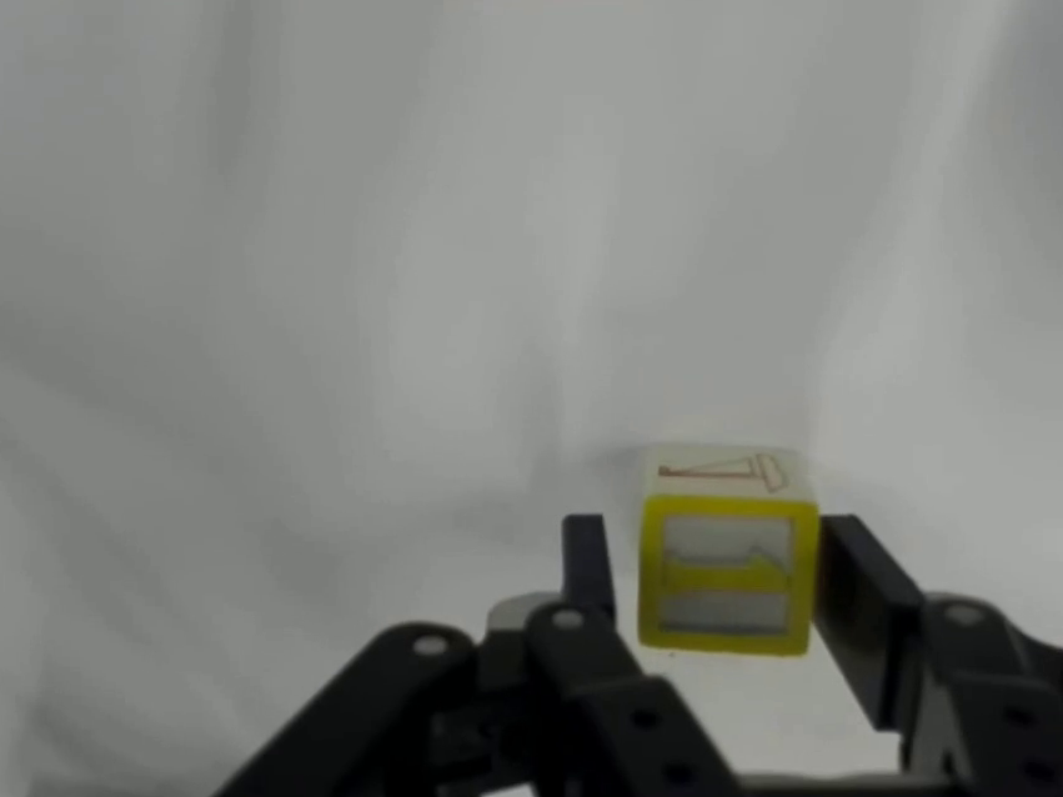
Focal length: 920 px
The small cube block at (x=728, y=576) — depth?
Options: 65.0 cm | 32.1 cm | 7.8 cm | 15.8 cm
15.8 cm
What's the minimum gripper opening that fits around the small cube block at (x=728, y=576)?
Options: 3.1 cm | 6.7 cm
3.1 cm
